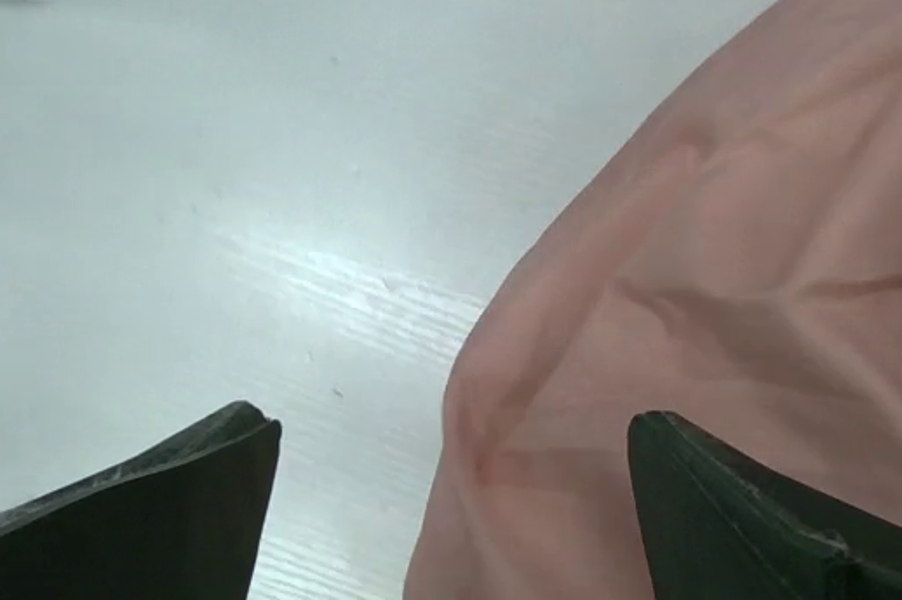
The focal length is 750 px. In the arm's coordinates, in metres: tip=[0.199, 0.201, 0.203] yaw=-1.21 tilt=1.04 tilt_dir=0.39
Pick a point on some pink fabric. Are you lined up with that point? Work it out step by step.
Pink fabric: at (871, 266)
Spot straight below the gripper: (474, 444)
Offset right in the picture ~ 0.113 m
Offset up in the picture ~ 0.046 m
Picture right, in the arm's axes = (cos(yaw), sin(yaw)) = (cos(-1.21), sin(-1.21)) = (0.353, -0.936)
Picture up, in the arm's axes = (-sin(yaw), cos(yaw)) = (0.936, 0.353)
Move = offset right * picture right + offset up * picture up = 0.113 * (0.353, -0.936) + 0.046 * (0.936, 0.353) = (0.083, -0.090) m
New position = tip + move = (0.199, 0.201) + (0.083, -0.090) = (0.282, 0.111) m
Length of the move = sqrt(0.083**2 + (-0.090)**2) = 0.122 m
Lined up (within 0.02 m)? 0.122 >= 0.02, so no
